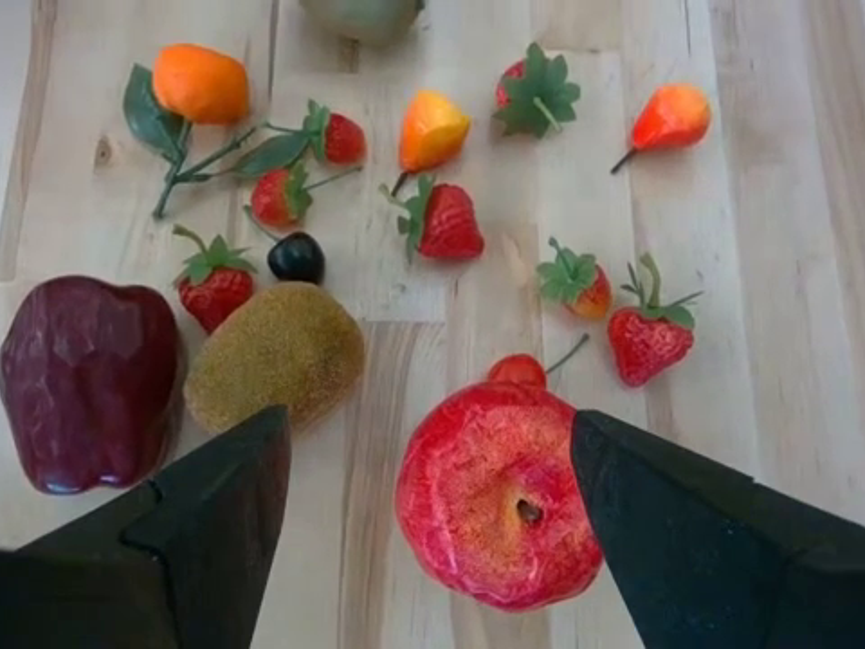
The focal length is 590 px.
### Width of the brown kiwi at 285,354 please.
3 inches

### Which is farther away in this picture, the red fruit at 489,502 or the brown kiwi at 285,354?
1. the red fruit 2. the brown kiwi
2.

### From the red fruit at 489,502, how far is the brown kiwi at 285,354?
3 inches

